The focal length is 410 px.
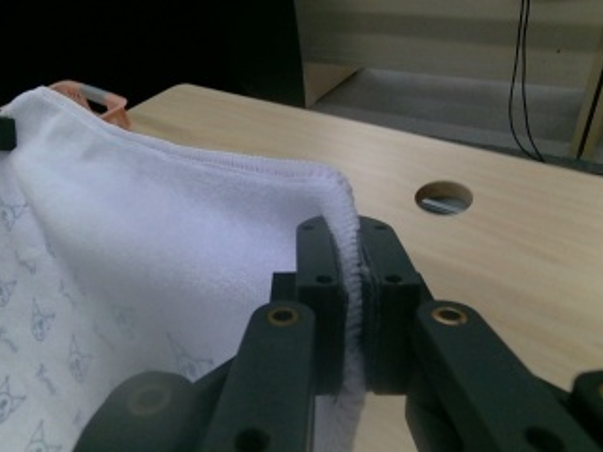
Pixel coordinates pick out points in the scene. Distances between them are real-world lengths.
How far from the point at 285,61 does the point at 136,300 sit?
51.25 inches

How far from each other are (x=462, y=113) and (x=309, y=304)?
5.698 ft

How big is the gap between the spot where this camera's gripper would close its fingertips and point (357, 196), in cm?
27.7

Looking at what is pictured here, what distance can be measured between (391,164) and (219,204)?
0.282 metres

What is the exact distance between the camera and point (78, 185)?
0.227m

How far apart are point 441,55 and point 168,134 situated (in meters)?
1.152

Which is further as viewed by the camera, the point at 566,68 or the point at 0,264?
the point at 566,68

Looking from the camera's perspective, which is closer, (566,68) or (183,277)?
(183,277)

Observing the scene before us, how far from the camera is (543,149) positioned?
1372 millimetres

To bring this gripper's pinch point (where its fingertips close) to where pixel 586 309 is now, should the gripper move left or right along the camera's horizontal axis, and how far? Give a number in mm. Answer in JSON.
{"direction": "right", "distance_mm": 170}

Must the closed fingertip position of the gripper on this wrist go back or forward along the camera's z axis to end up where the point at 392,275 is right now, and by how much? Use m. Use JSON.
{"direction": "back", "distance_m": 0.032}

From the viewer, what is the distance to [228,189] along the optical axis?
0.525 ft

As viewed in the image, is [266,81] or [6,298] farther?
[266,81]

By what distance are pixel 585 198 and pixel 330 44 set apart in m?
1.480

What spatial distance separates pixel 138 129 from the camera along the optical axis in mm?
602

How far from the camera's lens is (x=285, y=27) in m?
1.296

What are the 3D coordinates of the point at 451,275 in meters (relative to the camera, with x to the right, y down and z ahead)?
(0.108, 0.036, 0.295)

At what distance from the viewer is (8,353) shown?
0.832 feet

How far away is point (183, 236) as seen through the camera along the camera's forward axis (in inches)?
6.80

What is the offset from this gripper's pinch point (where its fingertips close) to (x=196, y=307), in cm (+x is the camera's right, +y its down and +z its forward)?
(-5.2, 2.5, 5.4)

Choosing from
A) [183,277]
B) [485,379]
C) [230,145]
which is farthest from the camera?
[230,145]

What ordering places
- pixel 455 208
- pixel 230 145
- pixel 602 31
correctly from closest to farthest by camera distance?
pixel 455 208
pixel 230 145
pixel 602 31

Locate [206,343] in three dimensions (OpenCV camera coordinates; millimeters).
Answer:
(-38, 47, 163)

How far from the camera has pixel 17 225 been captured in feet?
0.873

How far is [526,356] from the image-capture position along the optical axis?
0.787ft

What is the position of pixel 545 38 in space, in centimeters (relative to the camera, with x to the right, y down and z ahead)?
(70.8, -54.4, 117.4)

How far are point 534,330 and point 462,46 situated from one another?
131.6cm
